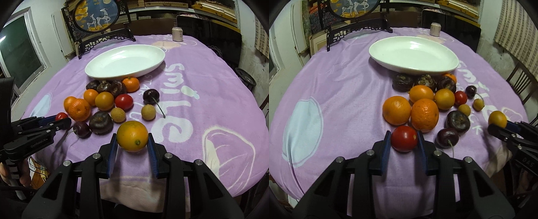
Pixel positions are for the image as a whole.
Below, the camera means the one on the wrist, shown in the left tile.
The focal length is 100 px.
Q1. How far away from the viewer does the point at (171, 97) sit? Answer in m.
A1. approximately 0.191 m

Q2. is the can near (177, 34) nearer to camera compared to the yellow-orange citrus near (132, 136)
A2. no

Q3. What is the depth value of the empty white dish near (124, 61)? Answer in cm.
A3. approximately 32.8 cm

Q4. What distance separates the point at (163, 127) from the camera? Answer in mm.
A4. approximately 155 mm

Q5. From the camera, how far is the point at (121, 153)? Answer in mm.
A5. approximately 134 mm

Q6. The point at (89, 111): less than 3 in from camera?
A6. no

